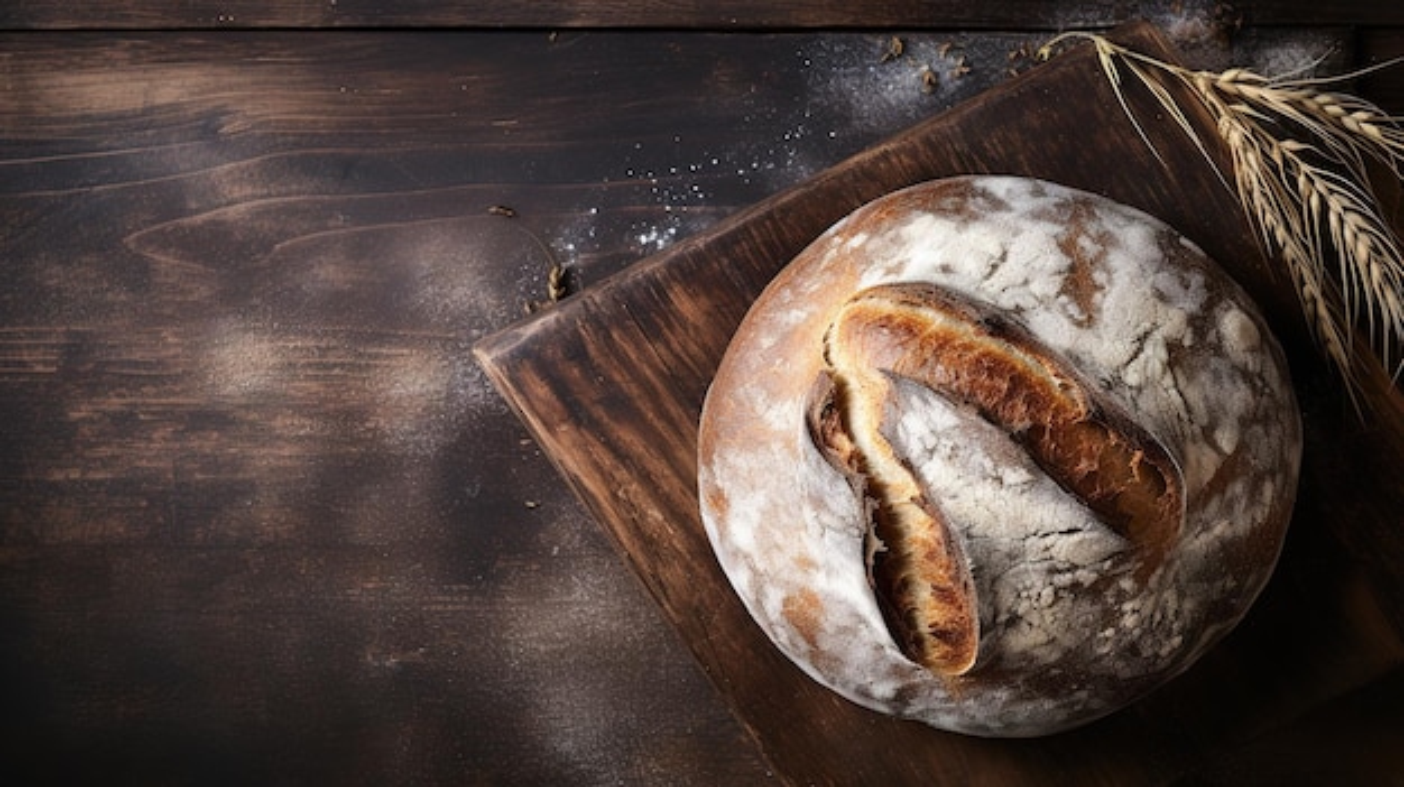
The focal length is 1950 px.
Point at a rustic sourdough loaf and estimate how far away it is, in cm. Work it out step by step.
Pixel: (999, 456)
Edges: (703, 483), (1299, 429)
Apparent size = √((1299 - 703)² + (483 - 429)²) = 598 px
Physical size ≈ 22.5 cm
Depth = focal length × physical size / apparent size = 1950 × 22.5 / 598 = 73.4 cm
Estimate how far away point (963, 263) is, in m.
0.741
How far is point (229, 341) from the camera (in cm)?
96.4
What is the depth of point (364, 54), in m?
0.958
